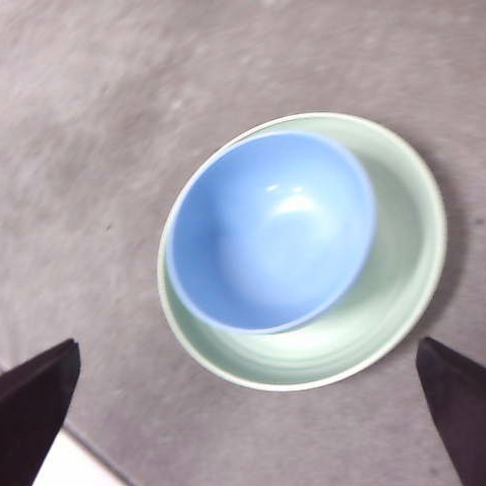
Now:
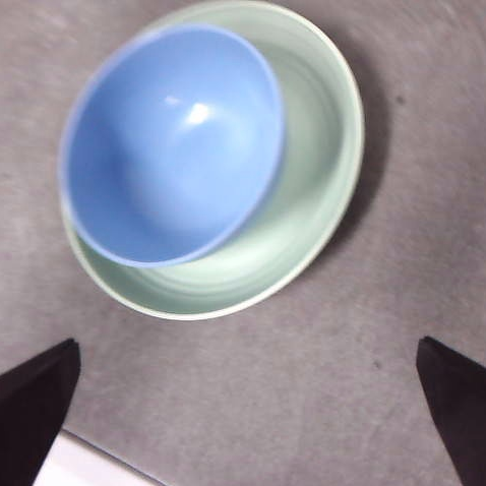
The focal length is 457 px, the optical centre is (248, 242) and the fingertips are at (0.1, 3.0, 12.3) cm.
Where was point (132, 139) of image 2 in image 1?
[231, 216]
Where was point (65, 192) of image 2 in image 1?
[169, 252]
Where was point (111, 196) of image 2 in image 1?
[206, 262]
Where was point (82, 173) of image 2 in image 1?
[184, 237]
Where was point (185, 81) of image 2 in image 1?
[286, 176]
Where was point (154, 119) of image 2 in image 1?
[252, 203]
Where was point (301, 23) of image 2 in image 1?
[394, 140]
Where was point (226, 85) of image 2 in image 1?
[322, 183]
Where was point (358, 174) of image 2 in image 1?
[436, 281]
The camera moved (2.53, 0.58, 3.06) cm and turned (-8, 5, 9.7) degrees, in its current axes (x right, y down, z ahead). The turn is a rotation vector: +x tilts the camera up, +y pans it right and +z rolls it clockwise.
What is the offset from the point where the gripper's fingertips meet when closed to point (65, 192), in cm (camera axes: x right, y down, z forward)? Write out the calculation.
Same point in image 1: (169, 252)
Lens distortion: small
Corrected for the turn = (169, 252) rotated by (8, -5, -9.7) degrees = (124, 205)
Disparity in x = 124 − 65 = 59 px
Pixels from centre = 124 − 248 = -124 px
Depth = (focal length × move right − pixels from centre × move ahead) ÷ disparity = (457 × 2.53 − (-124) × 3.06) ÷ 59 = (1156.21 − (-379.44)) ÷ 59 = 1535.65 ÷ 59 = 26.0 cm
Right of the camera = (x − centre x) × depth ÷ focal length = (65 − 248) × 26.0 ÷ 457 = -10.4 cm
Down from the camera = (y − centre y) × depth ÷ focal length = (192 − 242) × 26.0 ÷ 457 = -2.8 cm
Offset = (right, down, depth) − fingertips = (-10.4, -2.8, 26.0) − (0.1, 3.0, 12.3) = (-10.5, -5.8, 13.7) cm
If I closed now, would that point be between the fingertips? no
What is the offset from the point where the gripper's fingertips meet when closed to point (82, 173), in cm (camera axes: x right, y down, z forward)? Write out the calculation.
Same point in image 1: (184, 237)
Lens distortion: small
Corrected for the turn = (184, 237) rotated by (8, -5, -9.7) degrees = (137, 187)
Disparity in x = 137 − 82 = 55 px
Pixels from centre = 137 − 248 = -111 px
Depth = (focal length × move right − pixels from centre × move ahead) ÷ disparity = (457 × 2.53 − (-111) × 3.06) ÷ 55 = (1156.21 − (-339.66)) ÷ 55 = 1495.87 ÷ 55 = 27.2 cm
Right of the camera = (x − centre x) × depth ÷ focal length = (82 − 248) × 27.2 ÷ 457 = -9.9 cm
Down from the camera = (y − centre y) × depth ÷ focal length = (173 − 242) × 27.2 ÷ 457 = -4.1 cm
Offset = (right, down, depth) − fingertips = (-9.9, -4.1, 27.2) − (0.1, 3.0, 12.3) = (-10.0, -7.1, 14.9) cm
If I closed now, would that point be between the fingertips? no
